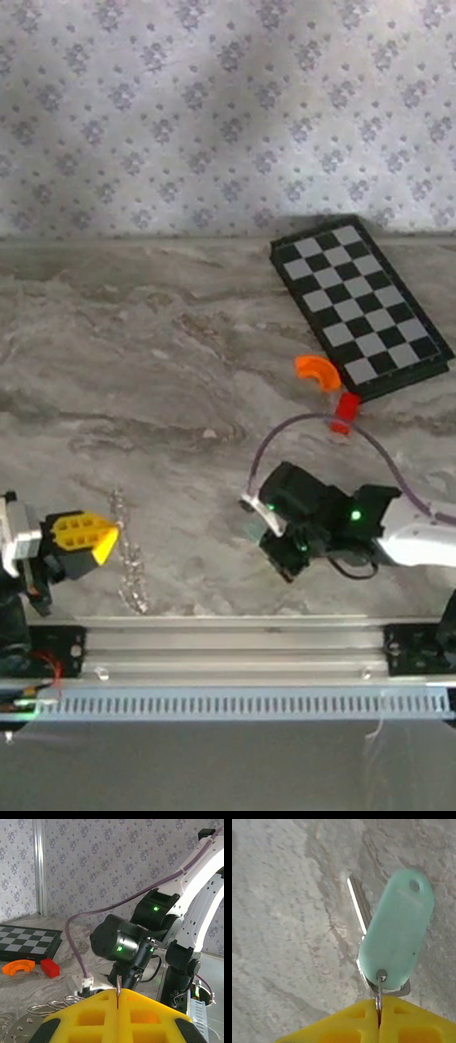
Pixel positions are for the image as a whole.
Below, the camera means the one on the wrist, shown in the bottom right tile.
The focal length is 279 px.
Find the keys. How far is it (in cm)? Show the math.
Pixel: (398, 930)
Edges: (389, 878), (403, 996)
Apparent size = √((403 - 389)² + (996 - 878)²) = 119 px
True size ≈ 4.9 cm
Distance = focal length × true size / apparent size = 279 × 4.9 / 119 = 11.5 cm
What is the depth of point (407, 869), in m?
0.117
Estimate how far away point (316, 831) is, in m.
0.124
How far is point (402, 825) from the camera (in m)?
0.119
